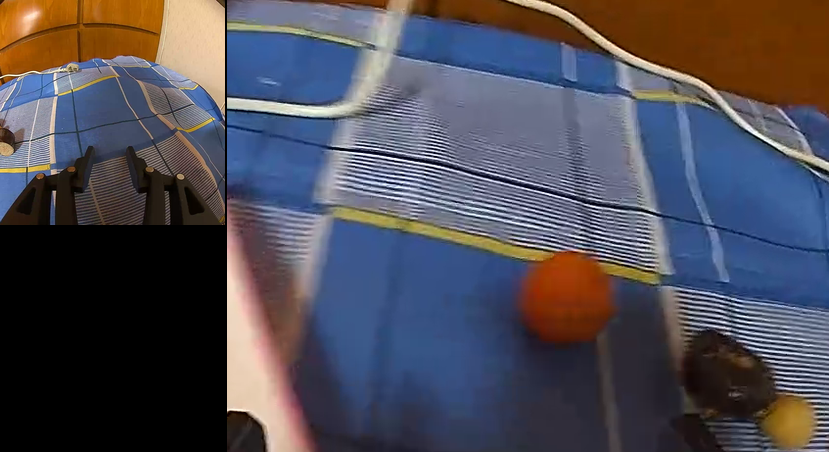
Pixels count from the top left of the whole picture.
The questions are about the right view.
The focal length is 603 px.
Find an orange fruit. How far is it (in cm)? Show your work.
Location: (566, 297)
Endpoints: (519, 298), (613, 298)
Size in the image = 613 - 519 = 94 px
True size ≈ 3.9 cm
Distance from the camera = focal length * true size / size in the image = 603 * 3.9 / 94 = 25.0 cm
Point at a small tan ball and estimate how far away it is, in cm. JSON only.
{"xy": [789, 420], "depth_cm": 22.7}
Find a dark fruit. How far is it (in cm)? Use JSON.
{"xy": [727, 376], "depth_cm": 22.8}
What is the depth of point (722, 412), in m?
0.23
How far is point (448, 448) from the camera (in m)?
0.21
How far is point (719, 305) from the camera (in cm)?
29.0
